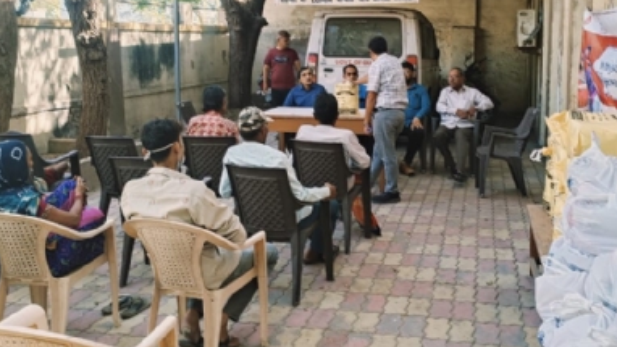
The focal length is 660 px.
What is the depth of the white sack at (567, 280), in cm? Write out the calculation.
Endpoints: (574, 247), (542, 318)
True size ≈ 31.5 cm
Size in the image = √((574 - 542)² + (318 - 247)²) = 78 px
Depth = focal length · true size / size in the image = 660 · 31.5 / 78 = 266.5 cm
